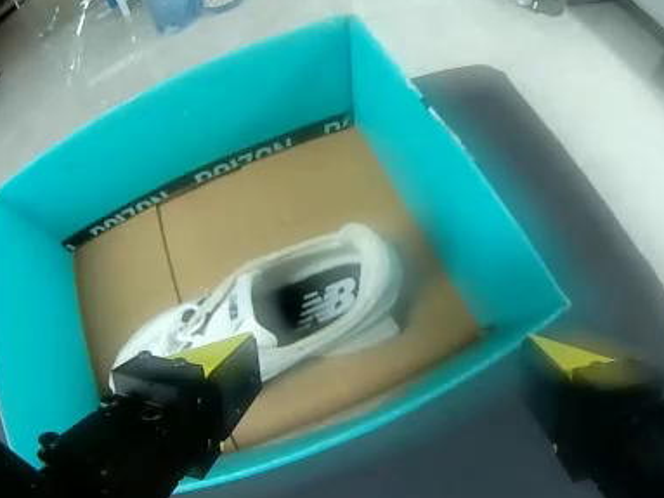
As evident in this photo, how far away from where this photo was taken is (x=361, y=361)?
0.32 meters

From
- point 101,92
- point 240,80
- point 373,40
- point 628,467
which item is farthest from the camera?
point 101,92

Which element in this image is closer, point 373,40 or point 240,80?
point 373,40

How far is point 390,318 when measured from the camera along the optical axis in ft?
1.00

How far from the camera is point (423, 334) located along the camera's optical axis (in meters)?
0.32

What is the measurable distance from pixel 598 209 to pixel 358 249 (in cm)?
31.7

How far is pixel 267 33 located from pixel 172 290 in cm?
168.8

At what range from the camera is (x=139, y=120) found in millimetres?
279

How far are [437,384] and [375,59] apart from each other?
24.2cm

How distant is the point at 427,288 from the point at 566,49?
192.6cm

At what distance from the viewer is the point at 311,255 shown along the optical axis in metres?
0.28

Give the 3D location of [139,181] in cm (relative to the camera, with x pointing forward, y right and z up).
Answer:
(34.6, -20.6, 6.4)

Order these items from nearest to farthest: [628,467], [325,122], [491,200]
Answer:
[628,467] → [491,200] → [325,122]

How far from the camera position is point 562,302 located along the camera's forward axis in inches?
6.90

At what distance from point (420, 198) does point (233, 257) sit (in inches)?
7.65

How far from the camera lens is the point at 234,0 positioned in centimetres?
169.7

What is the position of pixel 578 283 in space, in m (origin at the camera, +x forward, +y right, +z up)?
(0.322, 0.255, -0.044)

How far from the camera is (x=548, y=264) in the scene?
0.33 m

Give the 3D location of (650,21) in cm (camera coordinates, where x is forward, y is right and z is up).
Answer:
(139.9, 212.9, 152.3)

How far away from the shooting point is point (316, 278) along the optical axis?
298 mm

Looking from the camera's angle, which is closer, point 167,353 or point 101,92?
point 167,353

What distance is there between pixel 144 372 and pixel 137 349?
26.0cm
